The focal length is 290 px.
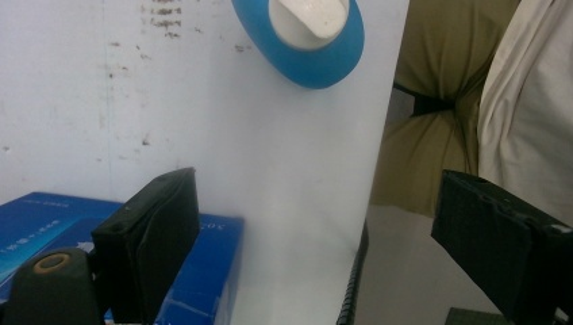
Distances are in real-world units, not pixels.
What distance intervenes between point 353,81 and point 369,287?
0.984 meters

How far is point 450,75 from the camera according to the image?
45.5 cm

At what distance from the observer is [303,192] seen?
1.119ft

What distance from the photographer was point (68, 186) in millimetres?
336

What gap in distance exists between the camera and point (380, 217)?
102.8cm

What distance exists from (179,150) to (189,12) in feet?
0.468

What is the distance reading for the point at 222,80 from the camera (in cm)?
30.8

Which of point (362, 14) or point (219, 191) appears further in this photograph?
point (219, 191)

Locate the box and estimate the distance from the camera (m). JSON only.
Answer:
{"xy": [203, 270], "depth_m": 0.246}

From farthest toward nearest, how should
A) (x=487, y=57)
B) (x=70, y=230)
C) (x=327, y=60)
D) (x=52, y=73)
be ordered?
(x=487, y=57) > (x=52, y=73) > (x=70, y=230) > (x=327, y=60)

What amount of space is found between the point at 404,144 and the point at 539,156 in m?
0.171

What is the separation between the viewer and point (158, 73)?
0.306m

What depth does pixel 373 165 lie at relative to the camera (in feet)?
1.096

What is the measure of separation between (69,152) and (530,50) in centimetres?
57.5

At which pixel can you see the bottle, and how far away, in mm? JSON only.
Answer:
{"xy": [304, 41], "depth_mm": 118}

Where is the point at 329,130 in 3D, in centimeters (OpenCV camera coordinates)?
(4.6, -3.5, 32.3)

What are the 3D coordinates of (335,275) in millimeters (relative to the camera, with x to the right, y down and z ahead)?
(62, 142, 370)

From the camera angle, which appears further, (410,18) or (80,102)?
(410,18)

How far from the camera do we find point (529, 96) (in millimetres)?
373
